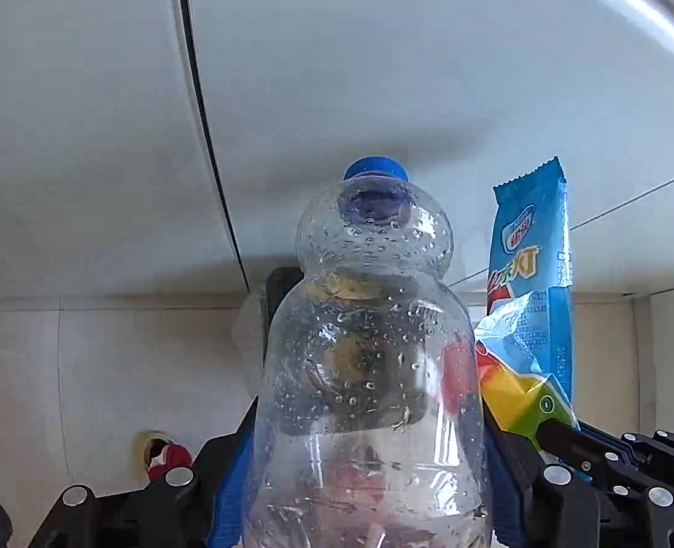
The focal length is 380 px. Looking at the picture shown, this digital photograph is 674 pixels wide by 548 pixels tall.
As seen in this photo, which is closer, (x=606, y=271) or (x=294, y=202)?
(x=294, y=202)

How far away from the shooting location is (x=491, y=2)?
10.8cm

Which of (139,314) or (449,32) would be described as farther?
(139,314)

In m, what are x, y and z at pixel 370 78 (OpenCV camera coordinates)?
(0.014, -0.094, 0.164)

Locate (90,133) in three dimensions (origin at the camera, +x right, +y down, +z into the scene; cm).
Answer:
(-14.8, -8.7, 18.0)

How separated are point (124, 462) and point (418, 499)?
0.813 metres

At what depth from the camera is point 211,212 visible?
322 millimetres

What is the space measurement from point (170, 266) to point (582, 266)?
2.172ft

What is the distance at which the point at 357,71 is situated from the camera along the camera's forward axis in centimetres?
15.9

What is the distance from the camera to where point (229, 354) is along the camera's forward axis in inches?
28.53

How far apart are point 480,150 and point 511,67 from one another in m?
0.085

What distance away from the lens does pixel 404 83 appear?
16.6 cm

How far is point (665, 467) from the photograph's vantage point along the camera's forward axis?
10.5 cm

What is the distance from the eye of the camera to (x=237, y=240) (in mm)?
403

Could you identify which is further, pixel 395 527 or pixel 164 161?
pixel 164 161

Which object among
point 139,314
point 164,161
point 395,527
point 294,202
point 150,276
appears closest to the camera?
point 395,527

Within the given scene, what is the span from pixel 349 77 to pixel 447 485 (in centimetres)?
16.8

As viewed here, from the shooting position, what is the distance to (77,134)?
17.9 centimetres

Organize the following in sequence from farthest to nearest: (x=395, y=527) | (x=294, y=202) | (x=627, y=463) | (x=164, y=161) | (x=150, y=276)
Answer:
1. (x=150, y=276)
2. (x=294, y=202)
3. (x=164, y=161)
4. (x=627, y=463)
5. (x=395, y=527)

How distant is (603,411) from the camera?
33.73 inches

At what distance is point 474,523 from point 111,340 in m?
0.804

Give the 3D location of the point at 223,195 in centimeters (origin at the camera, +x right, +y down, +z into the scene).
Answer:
(-9.0, -6.3, 28.8)

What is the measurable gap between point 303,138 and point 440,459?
0.632 feet
